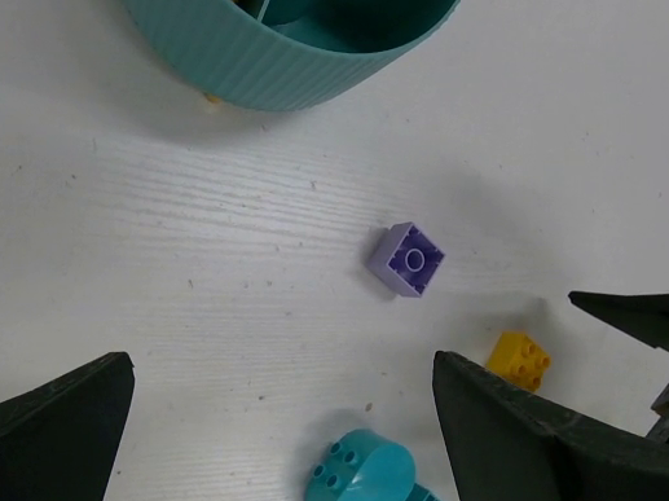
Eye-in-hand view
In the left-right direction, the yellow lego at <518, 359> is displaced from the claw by 153 mm to the right.
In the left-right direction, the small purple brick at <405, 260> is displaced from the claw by 68 mm to the right.
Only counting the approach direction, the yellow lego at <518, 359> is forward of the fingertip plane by 103 mm.
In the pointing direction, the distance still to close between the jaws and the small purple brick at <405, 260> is 123 mm.
